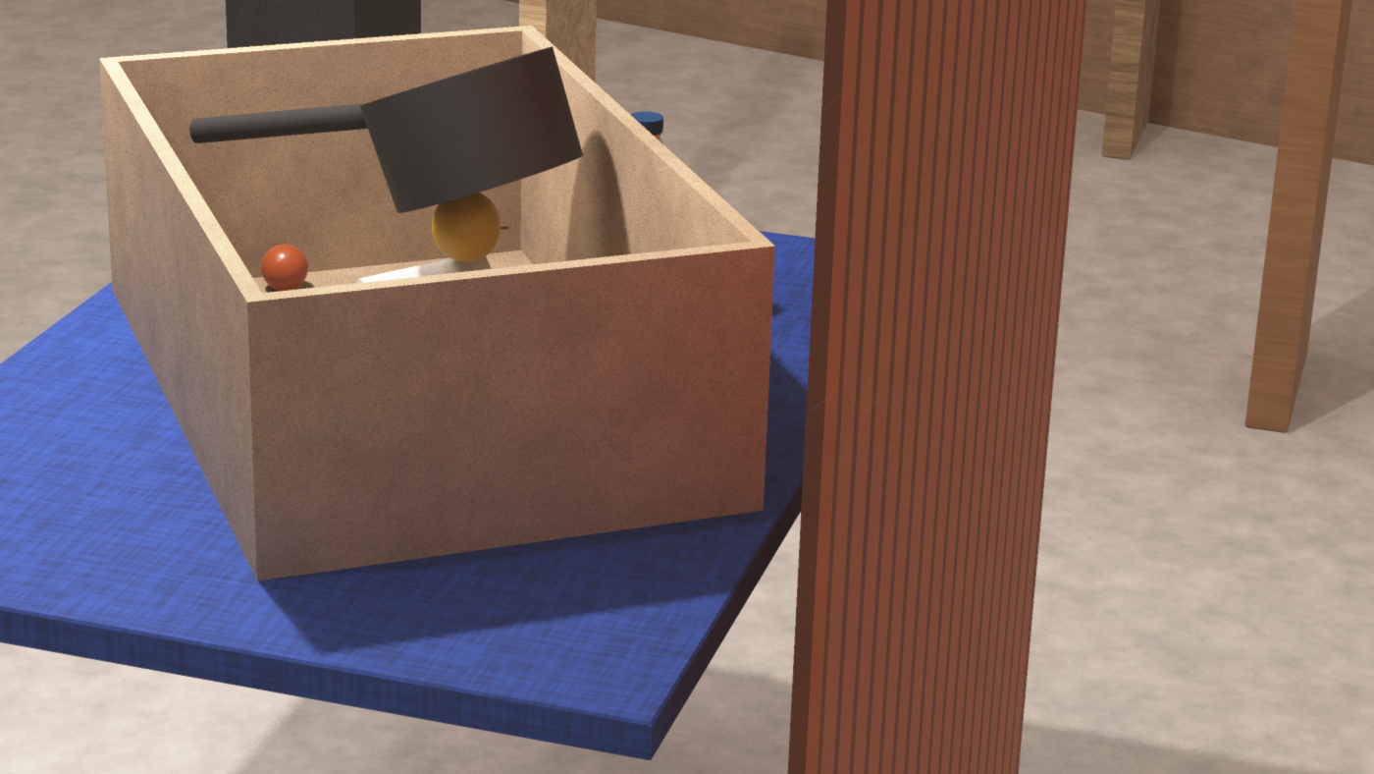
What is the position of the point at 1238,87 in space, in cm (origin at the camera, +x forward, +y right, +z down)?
(528.9, 103.3, -56.0)

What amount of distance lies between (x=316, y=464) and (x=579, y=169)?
0.540m

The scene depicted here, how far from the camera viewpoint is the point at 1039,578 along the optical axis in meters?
3.649

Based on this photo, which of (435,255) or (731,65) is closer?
(435,255)

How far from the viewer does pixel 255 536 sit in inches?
80.84

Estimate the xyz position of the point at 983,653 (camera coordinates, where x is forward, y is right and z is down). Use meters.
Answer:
(2.553, 0.269, 0.241)

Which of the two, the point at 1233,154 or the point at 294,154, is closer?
the point at 294,154

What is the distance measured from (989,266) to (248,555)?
635mm

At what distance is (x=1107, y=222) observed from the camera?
4.887 metres

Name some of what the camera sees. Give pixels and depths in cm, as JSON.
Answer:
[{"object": "ball", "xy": [285, 267], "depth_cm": 255.7}]

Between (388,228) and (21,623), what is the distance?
2.373 feet

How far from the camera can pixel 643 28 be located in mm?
5882

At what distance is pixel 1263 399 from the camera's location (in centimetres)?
407.7

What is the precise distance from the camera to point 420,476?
2082mm

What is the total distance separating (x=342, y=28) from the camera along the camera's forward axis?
3.880m

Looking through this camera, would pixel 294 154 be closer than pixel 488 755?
Yes

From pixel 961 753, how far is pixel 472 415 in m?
0.659

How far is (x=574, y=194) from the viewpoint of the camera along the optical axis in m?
2.517
